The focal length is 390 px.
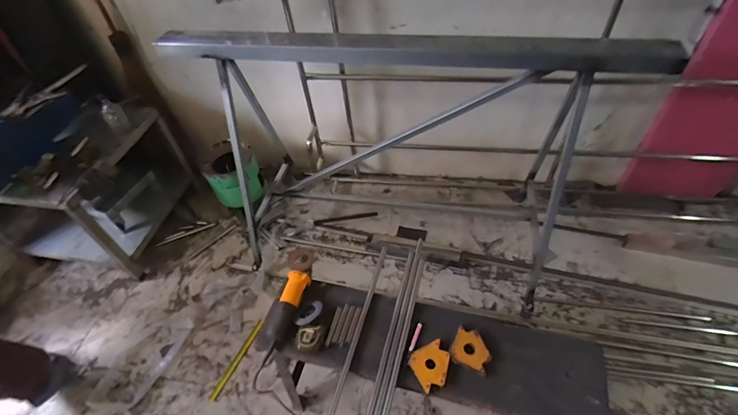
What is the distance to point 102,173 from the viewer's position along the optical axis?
4.912 ft

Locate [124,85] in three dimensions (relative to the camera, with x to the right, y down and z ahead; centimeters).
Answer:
(-116.9, -58.5, 184.7)

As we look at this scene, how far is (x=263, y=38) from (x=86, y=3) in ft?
2.64

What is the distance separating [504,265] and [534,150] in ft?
1.81

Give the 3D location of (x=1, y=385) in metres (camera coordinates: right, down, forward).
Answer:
(-1.225, 0.593, 1.289)

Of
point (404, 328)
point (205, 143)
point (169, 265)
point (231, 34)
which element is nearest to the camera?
point (404, 328)

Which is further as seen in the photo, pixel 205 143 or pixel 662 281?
pixel 205 143

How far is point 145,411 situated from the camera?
139.4 cm

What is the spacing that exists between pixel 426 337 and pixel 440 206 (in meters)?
0.84

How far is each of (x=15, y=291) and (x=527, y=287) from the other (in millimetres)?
2258

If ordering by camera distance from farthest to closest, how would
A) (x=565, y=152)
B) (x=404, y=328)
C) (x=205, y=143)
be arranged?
(x=205, y=143) → (x=565, y=152) → (x=404, y=328)

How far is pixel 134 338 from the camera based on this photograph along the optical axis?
161.1 centimetres

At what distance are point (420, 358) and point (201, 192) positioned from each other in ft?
4.99

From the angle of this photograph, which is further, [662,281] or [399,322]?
[662,281]

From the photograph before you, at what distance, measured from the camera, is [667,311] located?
1505 millimetres

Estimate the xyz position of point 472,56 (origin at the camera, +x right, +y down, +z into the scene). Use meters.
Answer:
(0.326, -0.477, 1.221)

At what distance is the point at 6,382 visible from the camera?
129.9cm

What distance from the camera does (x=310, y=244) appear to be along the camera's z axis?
6.002ft

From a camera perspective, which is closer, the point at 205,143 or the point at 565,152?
the point at 565,152

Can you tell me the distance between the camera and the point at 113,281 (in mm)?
1757

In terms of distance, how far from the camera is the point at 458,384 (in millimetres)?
1004

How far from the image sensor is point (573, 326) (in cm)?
148.9

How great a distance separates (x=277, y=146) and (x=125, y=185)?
2.324 ft
